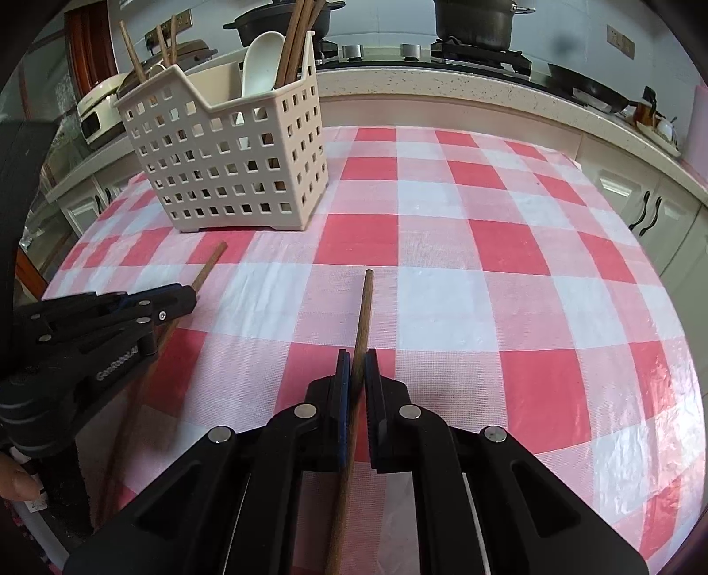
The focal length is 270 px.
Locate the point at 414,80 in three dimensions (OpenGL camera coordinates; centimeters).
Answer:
(8.0, 28.9, -28.4)

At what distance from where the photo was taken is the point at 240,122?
0.135m

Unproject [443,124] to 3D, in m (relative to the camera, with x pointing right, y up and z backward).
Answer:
(0.132, 0.255, -0.342)

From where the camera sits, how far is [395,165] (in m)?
0.265

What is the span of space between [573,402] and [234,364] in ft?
0.617

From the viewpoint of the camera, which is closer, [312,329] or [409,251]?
[312,329]

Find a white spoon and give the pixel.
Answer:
[261,62]

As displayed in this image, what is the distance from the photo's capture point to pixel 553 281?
155 millimetres

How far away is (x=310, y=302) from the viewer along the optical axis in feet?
0.522

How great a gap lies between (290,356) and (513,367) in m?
0.118

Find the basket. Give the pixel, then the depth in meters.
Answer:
(230, 168), 0.162 meters

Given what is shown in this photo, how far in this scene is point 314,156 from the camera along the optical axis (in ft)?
0.647

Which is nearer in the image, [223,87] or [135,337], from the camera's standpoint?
[135,337]

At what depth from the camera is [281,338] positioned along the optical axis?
145mm

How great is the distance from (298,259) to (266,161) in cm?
7.0

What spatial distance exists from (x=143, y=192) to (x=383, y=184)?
38.9 cm

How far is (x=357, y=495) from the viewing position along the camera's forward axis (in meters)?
0.093

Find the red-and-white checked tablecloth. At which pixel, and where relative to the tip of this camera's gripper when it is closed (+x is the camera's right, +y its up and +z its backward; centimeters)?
(465,248), offset (7.5, 6.8, -5.0)

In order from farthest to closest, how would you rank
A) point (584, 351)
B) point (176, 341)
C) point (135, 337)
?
point (176, 341)
point (584, 351)
point (135, 337)

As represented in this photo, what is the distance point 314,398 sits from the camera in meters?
0.087
